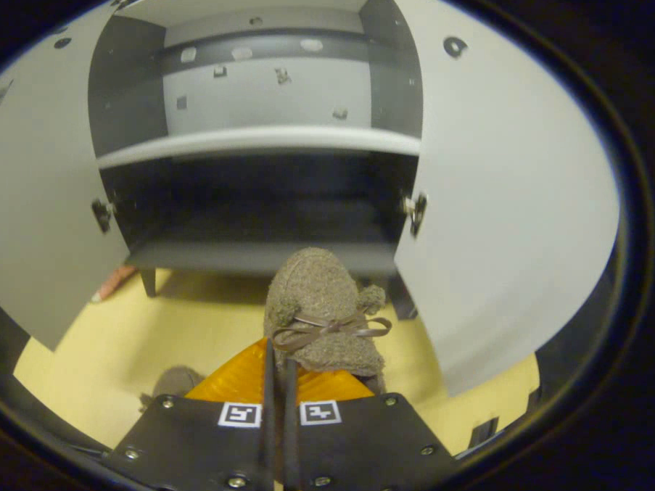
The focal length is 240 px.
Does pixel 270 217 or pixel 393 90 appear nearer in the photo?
pixel 393 90

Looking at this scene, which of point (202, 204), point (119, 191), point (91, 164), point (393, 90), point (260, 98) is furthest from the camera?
point (202, 204)

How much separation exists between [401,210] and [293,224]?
0.209m

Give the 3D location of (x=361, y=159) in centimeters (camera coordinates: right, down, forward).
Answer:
(9.9, -25.3, 57.5)

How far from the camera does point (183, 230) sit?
396 mm

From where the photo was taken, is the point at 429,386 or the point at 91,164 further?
the point at 429,386

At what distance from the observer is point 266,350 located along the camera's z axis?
11.7 cm

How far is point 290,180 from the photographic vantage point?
1.934 ft

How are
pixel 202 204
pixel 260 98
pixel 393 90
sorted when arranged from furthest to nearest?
pixel 202 204, pixel 260 98, pixel 393 90

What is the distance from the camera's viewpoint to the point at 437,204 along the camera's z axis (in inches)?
9.82

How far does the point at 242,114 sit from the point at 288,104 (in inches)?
4.27

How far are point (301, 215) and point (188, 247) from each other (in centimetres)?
24.2

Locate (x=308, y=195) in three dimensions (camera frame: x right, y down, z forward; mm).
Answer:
(-46, -147, 590)

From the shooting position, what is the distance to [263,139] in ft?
0.798

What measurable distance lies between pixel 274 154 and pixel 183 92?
30.4cm

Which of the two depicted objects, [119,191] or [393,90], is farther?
[393,90]

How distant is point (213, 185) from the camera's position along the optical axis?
1.855ft

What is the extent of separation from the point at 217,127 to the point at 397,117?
40.0 cm

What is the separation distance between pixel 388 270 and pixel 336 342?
249 millimetres

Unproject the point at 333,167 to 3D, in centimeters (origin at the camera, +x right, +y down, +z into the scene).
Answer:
(2.2, -22.9, 58.0)

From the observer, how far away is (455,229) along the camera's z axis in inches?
8.60

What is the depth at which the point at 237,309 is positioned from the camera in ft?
1.294

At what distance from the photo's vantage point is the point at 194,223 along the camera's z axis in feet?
1.399
